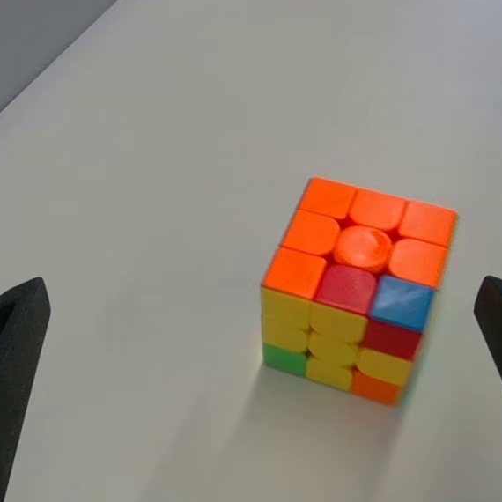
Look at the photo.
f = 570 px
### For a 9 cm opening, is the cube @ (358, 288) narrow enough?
Yep

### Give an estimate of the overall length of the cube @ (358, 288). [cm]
~7.7 cm

